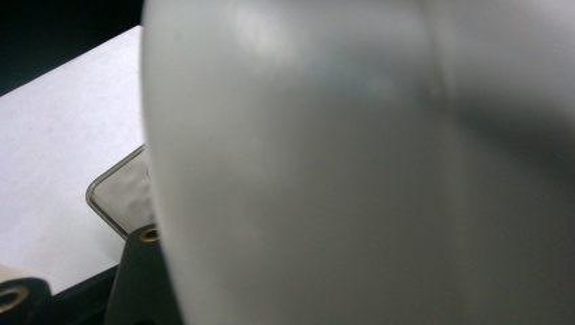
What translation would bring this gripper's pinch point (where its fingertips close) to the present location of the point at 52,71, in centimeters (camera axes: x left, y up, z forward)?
(28.7, 11.4, 23.4)

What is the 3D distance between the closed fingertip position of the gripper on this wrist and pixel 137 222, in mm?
97

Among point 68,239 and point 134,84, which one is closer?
point 68,239

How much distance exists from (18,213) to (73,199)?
1.62 inches

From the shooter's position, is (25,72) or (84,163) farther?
(25,72)

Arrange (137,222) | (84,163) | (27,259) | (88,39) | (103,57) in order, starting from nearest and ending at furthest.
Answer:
(137,222) → (27,259) → (84,163) → (103,57) → (88,39)

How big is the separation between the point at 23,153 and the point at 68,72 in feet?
0.397

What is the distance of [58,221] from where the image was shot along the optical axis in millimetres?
233

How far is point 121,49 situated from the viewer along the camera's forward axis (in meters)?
0.372

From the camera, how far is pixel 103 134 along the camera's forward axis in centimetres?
28.7

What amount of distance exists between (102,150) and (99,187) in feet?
0.427

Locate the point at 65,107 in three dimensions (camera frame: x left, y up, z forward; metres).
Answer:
(0.234, 0.058, 0.310)

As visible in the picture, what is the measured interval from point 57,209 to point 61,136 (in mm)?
86

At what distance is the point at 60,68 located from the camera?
1.143 feet

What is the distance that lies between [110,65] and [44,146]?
128mm

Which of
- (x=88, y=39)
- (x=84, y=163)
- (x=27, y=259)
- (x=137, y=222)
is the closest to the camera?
(x=137, y=222)

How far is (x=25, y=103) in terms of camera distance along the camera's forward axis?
12.33 inches

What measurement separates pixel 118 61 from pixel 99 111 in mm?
87

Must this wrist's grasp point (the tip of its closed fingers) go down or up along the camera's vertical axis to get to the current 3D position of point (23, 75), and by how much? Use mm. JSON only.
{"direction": "up", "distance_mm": 111}

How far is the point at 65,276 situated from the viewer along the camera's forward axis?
0.208 meters

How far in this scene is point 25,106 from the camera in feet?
1.018

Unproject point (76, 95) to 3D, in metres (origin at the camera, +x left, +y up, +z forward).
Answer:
(0.231, 0.073, 0.321)

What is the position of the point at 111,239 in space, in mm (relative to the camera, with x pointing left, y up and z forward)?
(134, -59, 224)

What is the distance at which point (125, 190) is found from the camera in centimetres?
16.8

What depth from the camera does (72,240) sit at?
0.224m
